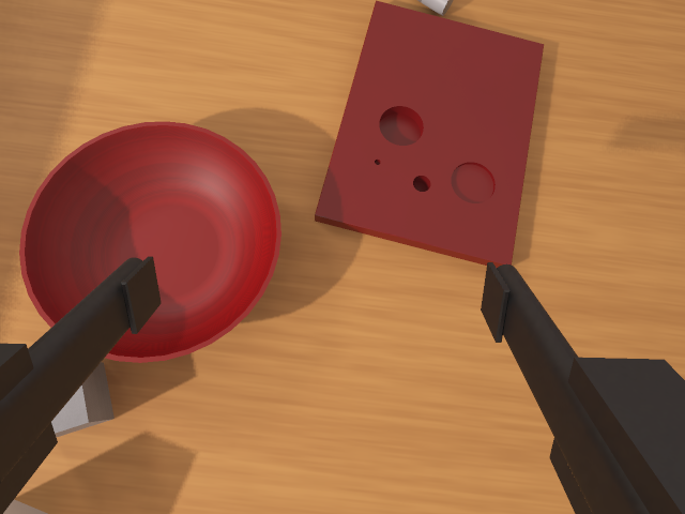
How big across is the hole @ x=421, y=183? 1.4 centimetres
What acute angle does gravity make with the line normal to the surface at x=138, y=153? 51°
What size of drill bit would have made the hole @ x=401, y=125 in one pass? 3.5 centimetres
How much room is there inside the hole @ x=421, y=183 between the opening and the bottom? 1.2 centimetres
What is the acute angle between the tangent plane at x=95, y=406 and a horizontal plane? 90°
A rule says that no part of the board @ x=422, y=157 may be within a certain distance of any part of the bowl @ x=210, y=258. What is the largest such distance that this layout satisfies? 3.6 centimetres
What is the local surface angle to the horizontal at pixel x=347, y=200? 0°
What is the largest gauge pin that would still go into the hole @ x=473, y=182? 3.4 centimetres
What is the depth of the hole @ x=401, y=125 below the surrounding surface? 1.0 centimetres
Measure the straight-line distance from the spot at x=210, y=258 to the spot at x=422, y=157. 17.5 centimetres
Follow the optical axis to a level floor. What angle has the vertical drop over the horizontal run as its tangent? 74°
